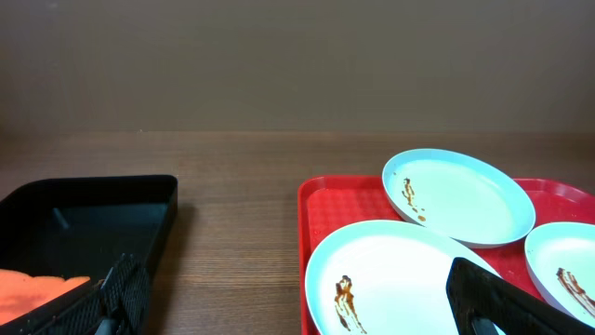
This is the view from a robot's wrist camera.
Would moving the gripper left in the camera's view bring it closer to the brownish puddle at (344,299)?
Answer: no
If this photo were printed as a transparency, would the smeared plate at (453,194) appear on the right or left when viewed face-down?
Answer: left
